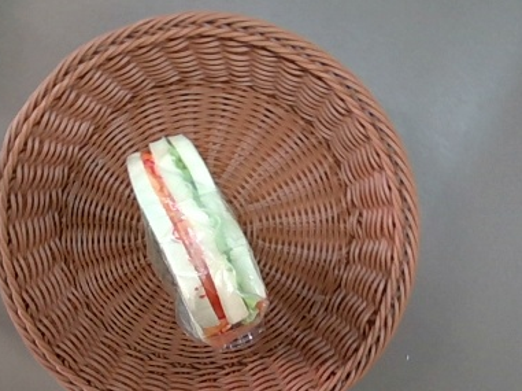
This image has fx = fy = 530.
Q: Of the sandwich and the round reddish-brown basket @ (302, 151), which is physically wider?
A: the round reddish-brown basket
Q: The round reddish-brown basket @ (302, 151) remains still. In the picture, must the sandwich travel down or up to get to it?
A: up
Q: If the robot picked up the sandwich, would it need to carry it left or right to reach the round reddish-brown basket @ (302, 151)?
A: right
